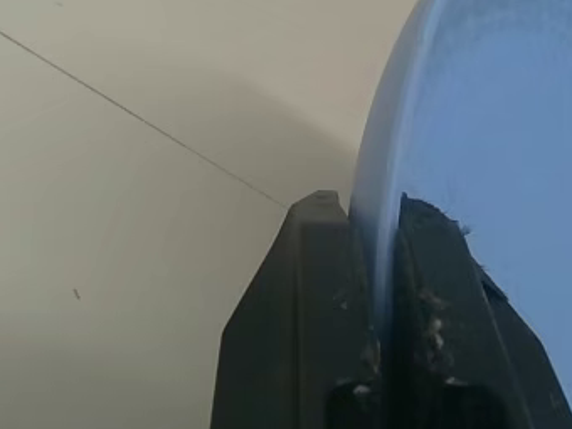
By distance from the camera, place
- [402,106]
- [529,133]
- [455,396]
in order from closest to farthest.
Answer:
[455,396], [402,106], [529,133]

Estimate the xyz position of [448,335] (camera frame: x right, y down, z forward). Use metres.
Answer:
(0.016, 0.012, 0.067)

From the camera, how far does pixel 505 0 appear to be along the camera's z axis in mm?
141

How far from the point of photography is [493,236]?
0.136 m

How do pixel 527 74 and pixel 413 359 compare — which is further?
pixel 527 74

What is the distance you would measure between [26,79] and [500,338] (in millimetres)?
221

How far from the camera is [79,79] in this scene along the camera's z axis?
25.1 centimetres

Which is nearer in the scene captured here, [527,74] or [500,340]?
[500,340]

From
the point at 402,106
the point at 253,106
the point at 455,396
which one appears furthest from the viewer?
the point at 253,106

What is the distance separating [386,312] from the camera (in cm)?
7.4

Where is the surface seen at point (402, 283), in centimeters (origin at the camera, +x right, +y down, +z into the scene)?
(1.3, 0.8, 7.3)

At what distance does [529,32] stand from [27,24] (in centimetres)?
18.3

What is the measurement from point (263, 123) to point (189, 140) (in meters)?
0.042

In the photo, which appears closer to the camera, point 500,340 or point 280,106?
point 500,340

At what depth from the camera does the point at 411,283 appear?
7.2 cm

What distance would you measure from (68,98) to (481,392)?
22.3cm

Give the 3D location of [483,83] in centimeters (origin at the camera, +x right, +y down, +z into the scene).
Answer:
(4.2, -2.8, 13.8)

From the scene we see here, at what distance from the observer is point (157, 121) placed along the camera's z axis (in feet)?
0.857

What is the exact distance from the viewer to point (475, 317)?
69 mm

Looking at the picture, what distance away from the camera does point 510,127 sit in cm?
14.4

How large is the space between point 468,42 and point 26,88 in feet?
0.563

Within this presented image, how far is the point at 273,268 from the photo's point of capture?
76 mm
